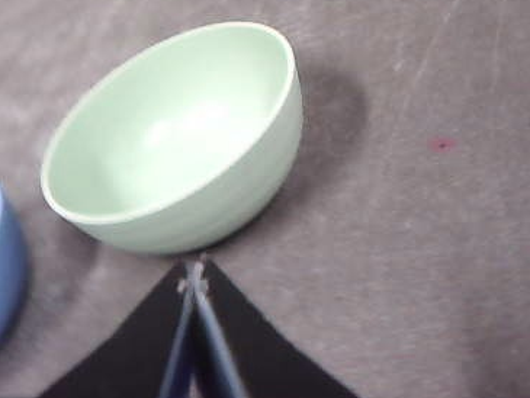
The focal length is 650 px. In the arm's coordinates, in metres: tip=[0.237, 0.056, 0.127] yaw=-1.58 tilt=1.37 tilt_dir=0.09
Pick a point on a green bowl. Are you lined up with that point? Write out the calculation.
Green bowl: pixel (176, 140)
Where the gripper would land if lowered straight down: below the picture
Error right in the picture: about -0.058 m
Error up in the picture: about 0.220 m
Picture right, in the arm's axes = (cos(yaw), sin(yaw)) = (cos(-1.58), sin(-1.58)) = (-0.009, -1.000)
Picture up, in the arm's axes = (-sin(yaw), cos(yaw)) = (1.000, -0.009)
Move = error right * picture right + error up * picture up = -0.058 * (-0.009, -1.000) + 0.220 * (1.000, -0.009) = (0.221, 0.056) m
New position = tip + move = (0.237, 0.056) + (0.221, 0.056) = (0.458, 0.112) m
Distance to move = sqrt(0.221^2 + 0.056^2) = 0.228 m
Lined up (within 0.02 m)? 0.228 >= 0.02, so no
